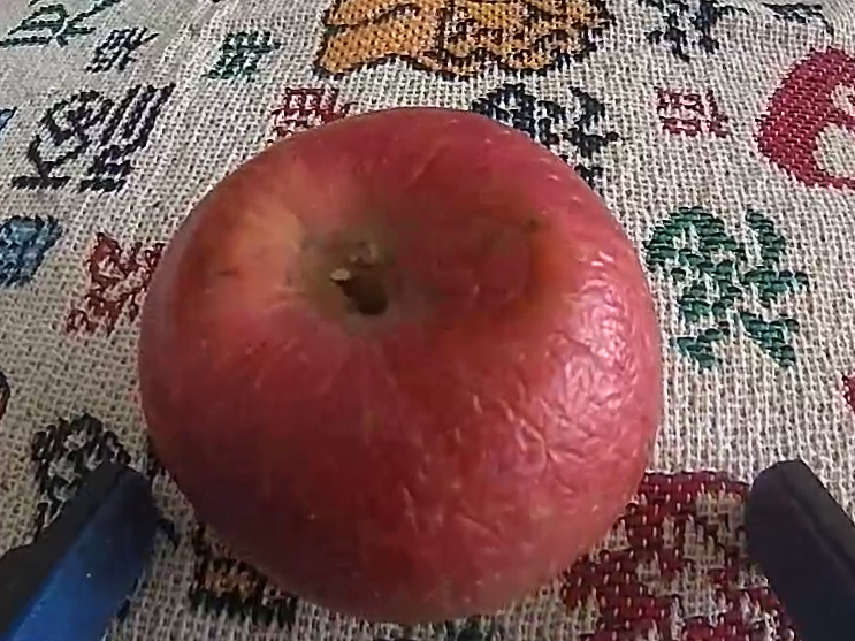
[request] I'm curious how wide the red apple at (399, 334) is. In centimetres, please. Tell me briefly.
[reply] The breadth of the red apple at (399, 334) is about 6.2 centimeters.
